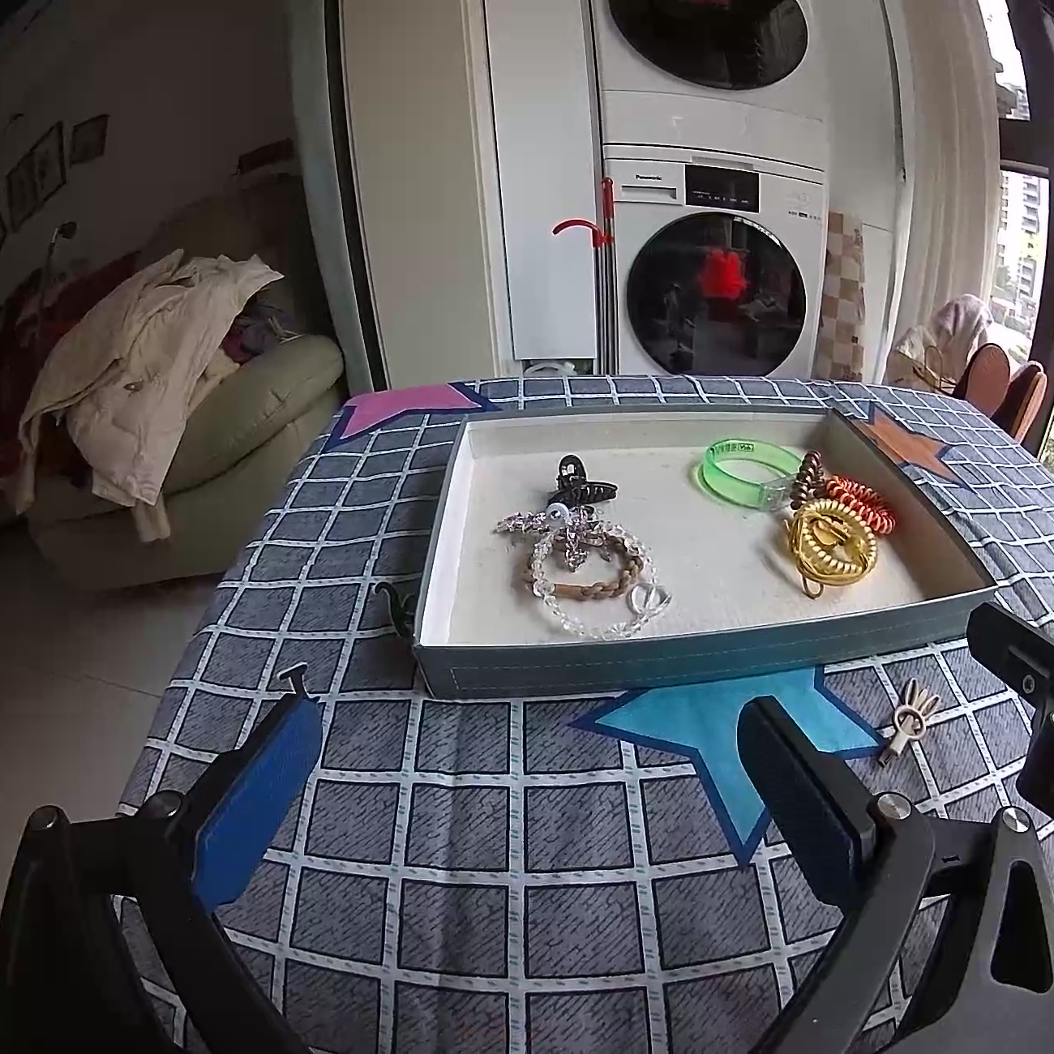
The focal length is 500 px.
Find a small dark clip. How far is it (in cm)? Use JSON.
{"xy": [574, 492], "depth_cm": 29.3}
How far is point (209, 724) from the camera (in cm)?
20.2
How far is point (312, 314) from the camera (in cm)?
107.0
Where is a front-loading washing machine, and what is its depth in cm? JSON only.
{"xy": [718, 246], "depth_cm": 103.7}
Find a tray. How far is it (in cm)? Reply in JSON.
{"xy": [741, 613], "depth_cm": 22.9}
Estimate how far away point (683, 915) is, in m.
0.13
